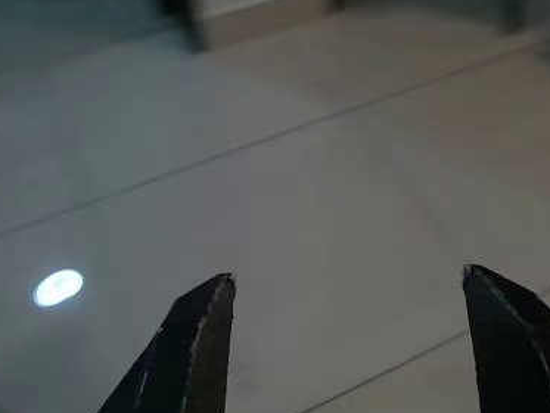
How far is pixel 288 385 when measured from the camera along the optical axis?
0.835 m

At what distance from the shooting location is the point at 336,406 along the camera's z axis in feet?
2.677

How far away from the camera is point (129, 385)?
81 mm

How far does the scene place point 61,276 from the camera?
36.94 inches

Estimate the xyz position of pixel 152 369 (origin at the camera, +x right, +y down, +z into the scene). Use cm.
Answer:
(-1.6, 2.2, 8.1)

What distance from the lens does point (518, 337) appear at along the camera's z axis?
8.3 cm

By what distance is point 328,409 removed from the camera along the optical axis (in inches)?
32.05

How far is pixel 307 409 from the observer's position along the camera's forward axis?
81.7 cm

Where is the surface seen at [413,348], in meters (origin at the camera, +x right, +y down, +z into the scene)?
(0.200, 0.205, 0.860)

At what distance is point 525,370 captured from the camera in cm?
7.9

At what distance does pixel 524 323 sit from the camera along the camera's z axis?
0.267ft

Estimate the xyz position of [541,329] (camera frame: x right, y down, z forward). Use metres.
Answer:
(0.036, 0.017, 0.080)
